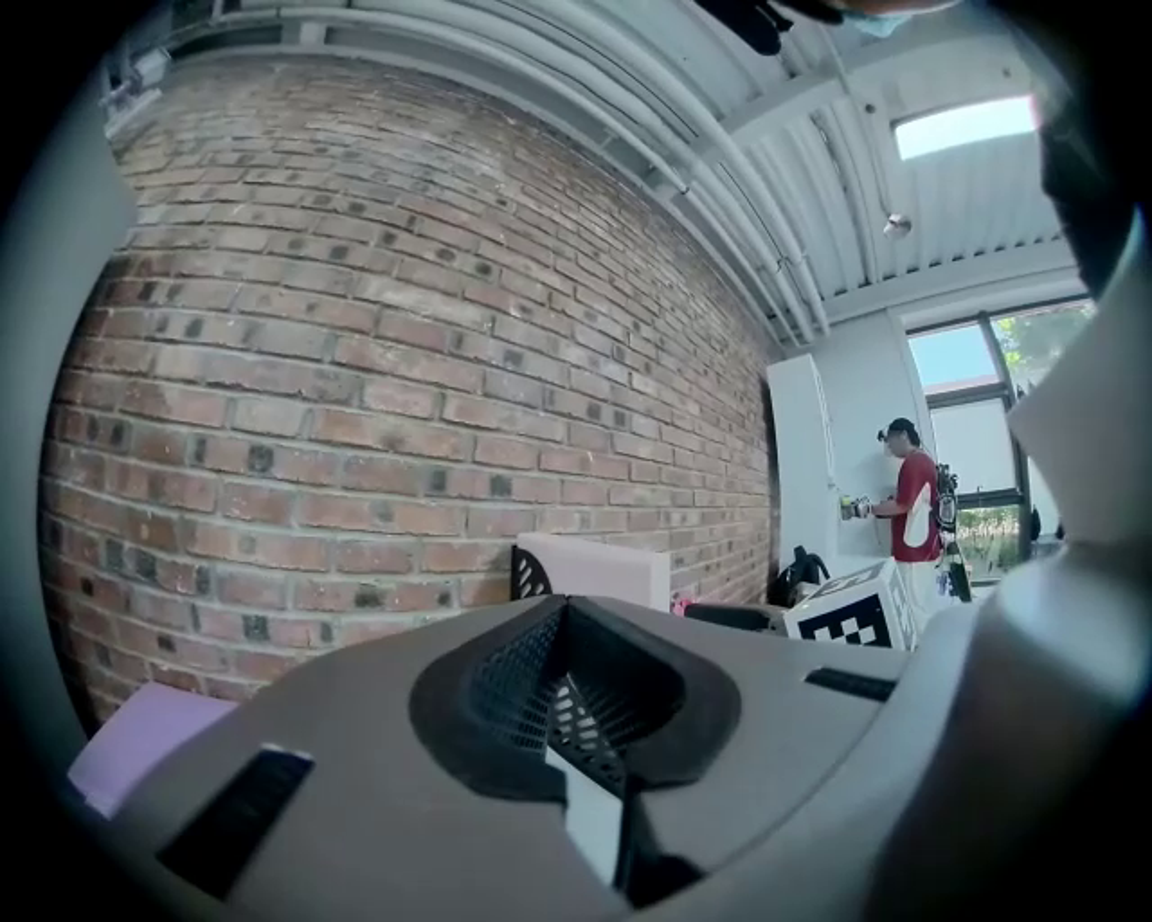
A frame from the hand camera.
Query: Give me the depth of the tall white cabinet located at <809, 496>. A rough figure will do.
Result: 114 centimeters
